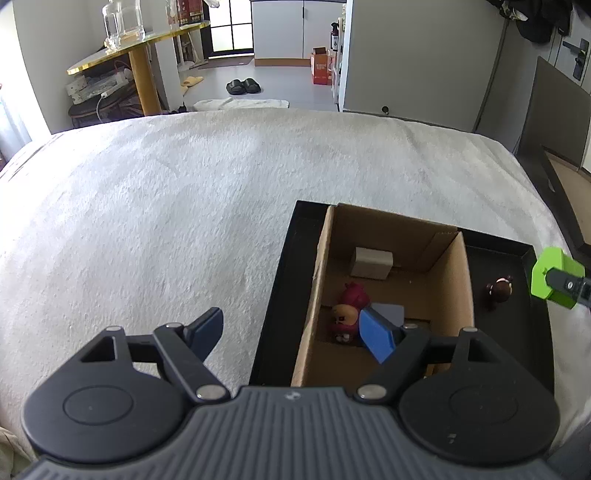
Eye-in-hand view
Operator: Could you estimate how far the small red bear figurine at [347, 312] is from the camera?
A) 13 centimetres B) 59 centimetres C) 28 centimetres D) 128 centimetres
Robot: C
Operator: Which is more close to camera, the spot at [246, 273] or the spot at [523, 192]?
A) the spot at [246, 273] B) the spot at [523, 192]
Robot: A
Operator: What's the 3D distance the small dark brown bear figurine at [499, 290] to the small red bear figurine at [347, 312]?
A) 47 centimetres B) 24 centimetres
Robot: B
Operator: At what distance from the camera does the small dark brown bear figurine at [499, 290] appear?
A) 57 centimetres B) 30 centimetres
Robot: B
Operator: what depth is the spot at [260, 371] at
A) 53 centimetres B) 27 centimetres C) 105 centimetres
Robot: B
